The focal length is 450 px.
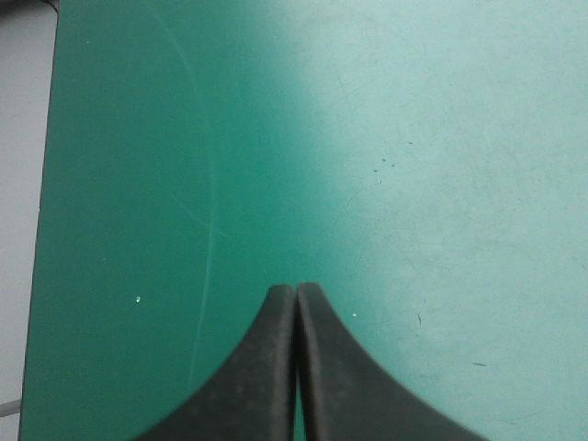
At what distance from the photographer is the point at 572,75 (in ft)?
1.41

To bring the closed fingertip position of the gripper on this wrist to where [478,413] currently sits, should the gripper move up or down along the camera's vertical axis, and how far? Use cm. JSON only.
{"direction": "down", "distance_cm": 12.3}

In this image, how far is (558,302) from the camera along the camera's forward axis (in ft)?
1.14

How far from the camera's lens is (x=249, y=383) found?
7.3cm

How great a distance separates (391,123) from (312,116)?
0.08 metres

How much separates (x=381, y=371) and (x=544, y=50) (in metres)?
0.47

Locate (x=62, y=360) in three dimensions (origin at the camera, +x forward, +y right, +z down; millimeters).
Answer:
(416, -207, 148)

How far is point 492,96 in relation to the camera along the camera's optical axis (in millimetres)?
437

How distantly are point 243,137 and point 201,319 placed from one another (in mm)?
190

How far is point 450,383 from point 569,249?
0.467 ft

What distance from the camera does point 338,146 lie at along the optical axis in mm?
450

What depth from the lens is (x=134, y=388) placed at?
390mm

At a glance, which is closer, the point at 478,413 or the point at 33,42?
the point at 478,413

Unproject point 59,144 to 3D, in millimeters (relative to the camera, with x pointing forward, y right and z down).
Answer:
(533, -269, -62)

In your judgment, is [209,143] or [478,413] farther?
[209,143]

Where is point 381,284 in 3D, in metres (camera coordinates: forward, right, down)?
(0.382, 0.077, 0.073)

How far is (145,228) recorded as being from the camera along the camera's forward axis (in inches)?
18.01

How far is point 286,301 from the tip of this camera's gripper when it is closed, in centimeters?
1.8

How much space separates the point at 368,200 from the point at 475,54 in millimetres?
192

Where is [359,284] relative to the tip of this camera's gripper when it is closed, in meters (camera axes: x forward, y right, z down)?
(0.266, 0.057, 0.042)

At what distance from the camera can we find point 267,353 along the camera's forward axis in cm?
8.3

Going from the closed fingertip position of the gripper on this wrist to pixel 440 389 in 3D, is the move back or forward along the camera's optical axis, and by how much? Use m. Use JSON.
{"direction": "forward", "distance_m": 0.220}

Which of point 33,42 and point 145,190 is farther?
point 33,42

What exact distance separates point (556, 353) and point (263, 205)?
0.27m

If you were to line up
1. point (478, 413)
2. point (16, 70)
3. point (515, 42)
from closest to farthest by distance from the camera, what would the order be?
point (478, 413) → point (515, 42) → point (16, 70)

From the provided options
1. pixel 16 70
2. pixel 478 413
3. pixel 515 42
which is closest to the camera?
pixel 478 413

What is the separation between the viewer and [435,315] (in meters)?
0.36
